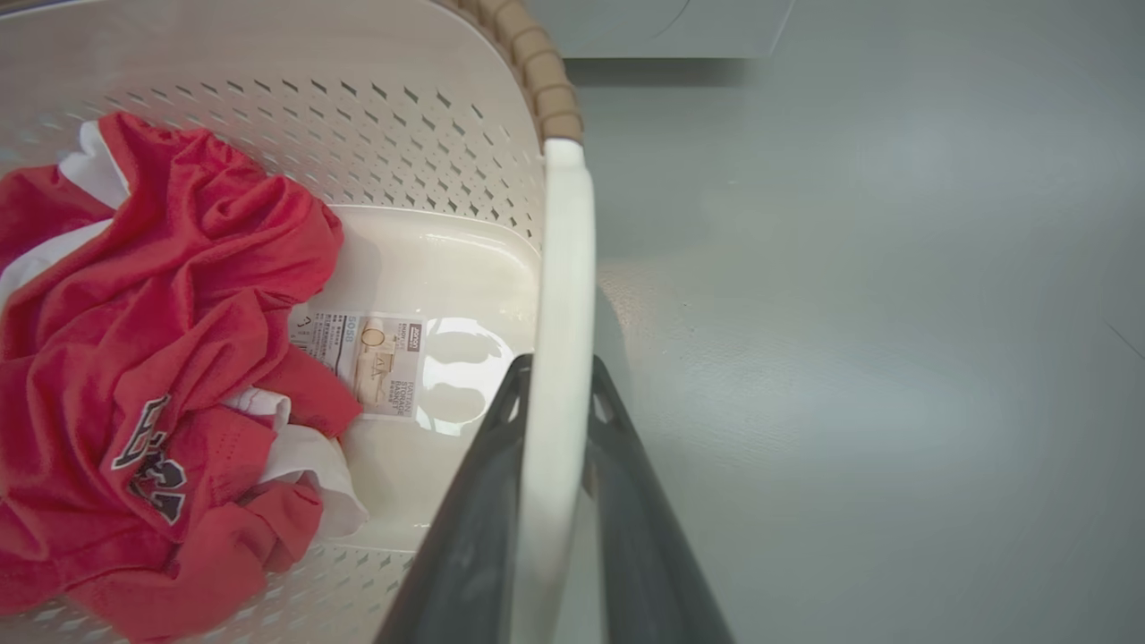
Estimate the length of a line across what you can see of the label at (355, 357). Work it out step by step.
Actual span: about 4.3 cm
Edges: (354, 396), (357, 312)
Span in the image = sqrt((357 - 354)^2 + (396 - 312)^2) = 84 px
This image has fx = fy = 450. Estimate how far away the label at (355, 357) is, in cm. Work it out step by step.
Depth = focal length * actual span / span in the image = 450 * 4.3 / 84 = 23.0 cm
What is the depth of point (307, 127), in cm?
17.8
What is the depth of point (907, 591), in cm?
20.0
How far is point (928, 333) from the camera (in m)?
0.209
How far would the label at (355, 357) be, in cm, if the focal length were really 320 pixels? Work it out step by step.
Depth = focal length * actual span / span in the image = 320 * 4.3 / 84 = 16.4 cm
